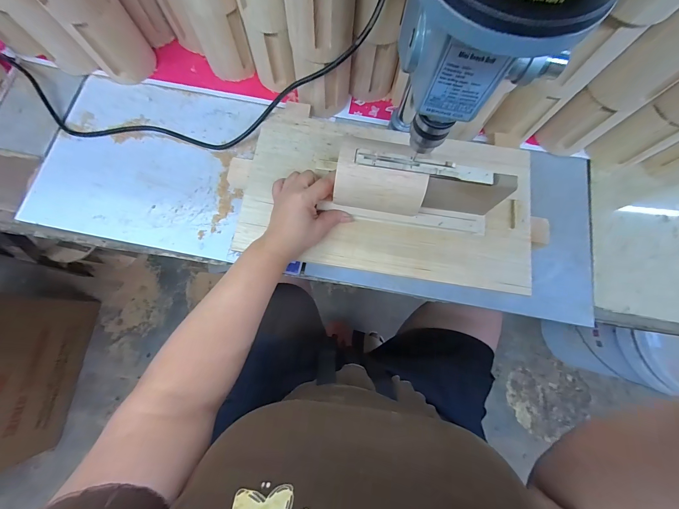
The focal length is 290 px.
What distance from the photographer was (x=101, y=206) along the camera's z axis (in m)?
0.406

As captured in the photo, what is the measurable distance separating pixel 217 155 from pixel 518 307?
484 mm

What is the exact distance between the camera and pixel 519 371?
100.8 cm

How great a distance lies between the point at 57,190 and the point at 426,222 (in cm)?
52.0

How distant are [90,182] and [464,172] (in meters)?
0.510

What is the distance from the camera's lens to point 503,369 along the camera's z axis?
1.010 m

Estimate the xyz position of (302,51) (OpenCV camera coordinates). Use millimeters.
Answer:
(-45, -248, 349)

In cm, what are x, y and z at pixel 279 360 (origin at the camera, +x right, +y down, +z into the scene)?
(-9.6, 16.9, 45.4)

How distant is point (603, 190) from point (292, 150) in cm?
47.2

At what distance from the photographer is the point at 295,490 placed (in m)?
0.162

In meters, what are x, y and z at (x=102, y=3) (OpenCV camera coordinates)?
(-0.304, -0.322, 0.367)

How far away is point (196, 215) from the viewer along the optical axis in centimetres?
40.5

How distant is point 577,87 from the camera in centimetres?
34.7

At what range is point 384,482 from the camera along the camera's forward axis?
172mm

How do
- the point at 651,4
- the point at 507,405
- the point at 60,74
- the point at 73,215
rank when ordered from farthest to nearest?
the point at 507,405, the point at 60,74, the point at 73,215, the point at 651,4

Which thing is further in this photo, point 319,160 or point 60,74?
point 60,74

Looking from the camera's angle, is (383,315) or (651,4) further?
(383,315)

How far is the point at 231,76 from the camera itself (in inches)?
17.97

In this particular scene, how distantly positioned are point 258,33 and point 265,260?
306 millimetres

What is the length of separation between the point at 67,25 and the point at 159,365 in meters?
0.457

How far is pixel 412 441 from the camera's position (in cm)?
20.1

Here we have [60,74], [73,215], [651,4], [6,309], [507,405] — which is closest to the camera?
[651,4]

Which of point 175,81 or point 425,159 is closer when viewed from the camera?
point 425,159
